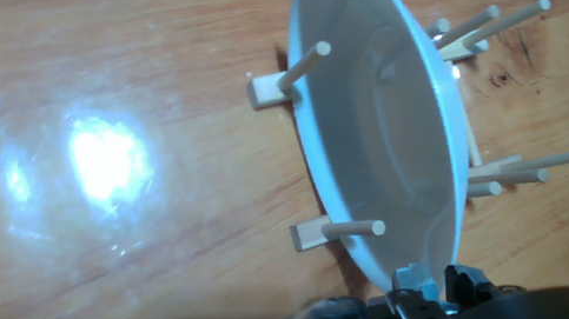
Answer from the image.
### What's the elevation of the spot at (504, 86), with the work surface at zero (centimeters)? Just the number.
0.0

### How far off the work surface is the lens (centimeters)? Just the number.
39.1

